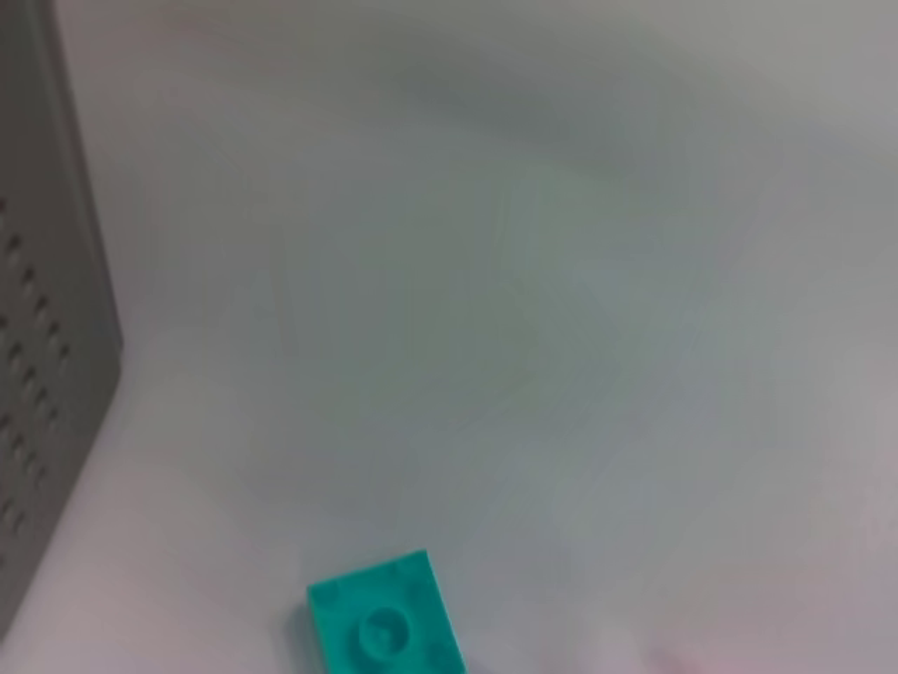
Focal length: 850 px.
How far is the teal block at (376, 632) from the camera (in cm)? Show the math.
Real size ≈ 3.2 cm
Edges: (320, 651), (447, 610)
Size in the image = √((447 − 320)² + (651 − 610)²) = 133 px
Depth = focal length × real size ÷ size in the image = 850 × 3.2 ÷ 133 = 20.5 cm
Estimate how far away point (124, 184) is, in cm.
26.4
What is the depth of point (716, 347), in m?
0.278
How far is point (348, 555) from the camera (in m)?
0.227
